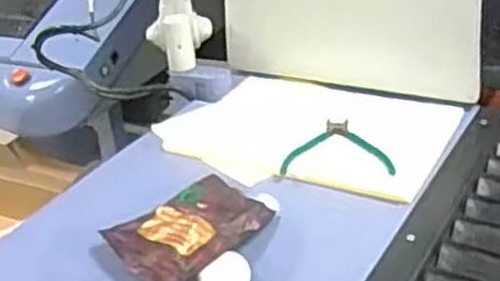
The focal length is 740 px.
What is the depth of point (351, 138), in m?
0.87
